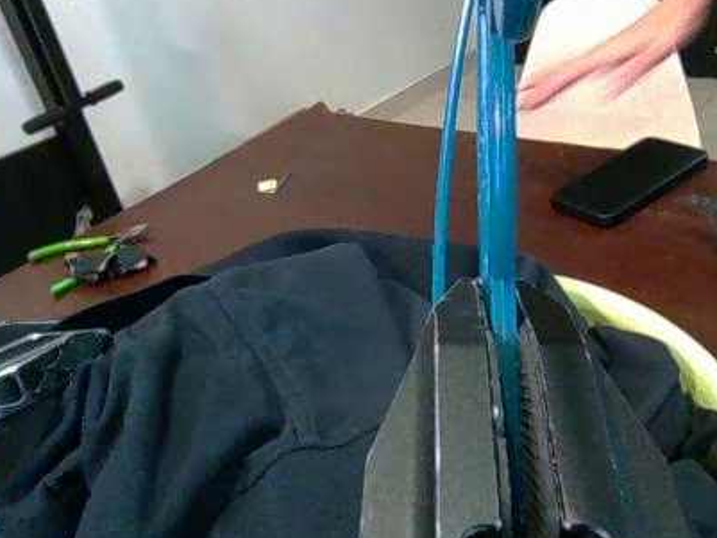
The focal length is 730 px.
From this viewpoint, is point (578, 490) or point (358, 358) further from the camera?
point (358, 358)

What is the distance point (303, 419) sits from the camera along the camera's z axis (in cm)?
23.4

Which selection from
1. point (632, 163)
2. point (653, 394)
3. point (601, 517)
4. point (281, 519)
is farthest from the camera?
point (632, 163)

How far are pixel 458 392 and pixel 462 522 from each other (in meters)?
0.017

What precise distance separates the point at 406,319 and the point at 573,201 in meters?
0.386

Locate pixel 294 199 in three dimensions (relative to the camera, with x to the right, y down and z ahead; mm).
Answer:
(-71, -80, 823)

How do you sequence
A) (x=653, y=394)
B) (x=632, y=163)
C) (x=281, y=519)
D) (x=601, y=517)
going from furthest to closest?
(x=632, y=163) > (x=653, y=394) > (x=281, y=519) > (x=601, y=517)

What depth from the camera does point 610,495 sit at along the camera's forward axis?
6.8 centimetres

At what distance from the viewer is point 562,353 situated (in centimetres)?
8.3

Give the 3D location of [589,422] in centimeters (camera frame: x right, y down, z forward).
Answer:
(2.4, 1.6, 7.5)

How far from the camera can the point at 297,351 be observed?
26.8 cm

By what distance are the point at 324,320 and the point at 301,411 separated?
2.25 inches

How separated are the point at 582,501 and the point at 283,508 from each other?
15.0 centimetres

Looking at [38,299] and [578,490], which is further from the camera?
[38,299]

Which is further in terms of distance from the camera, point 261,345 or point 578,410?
point 261,345

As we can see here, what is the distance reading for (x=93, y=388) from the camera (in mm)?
279

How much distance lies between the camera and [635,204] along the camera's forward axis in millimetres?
611

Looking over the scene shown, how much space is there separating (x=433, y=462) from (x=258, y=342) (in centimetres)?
20.3

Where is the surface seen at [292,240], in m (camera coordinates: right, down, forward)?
(-0.035, -0.016, 0.398)

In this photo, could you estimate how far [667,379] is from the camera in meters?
0.305

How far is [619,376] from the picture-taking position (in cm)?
30.9

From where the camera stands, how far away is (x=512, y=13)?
0.083 m

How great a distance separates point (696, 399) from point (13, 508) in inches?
10.99
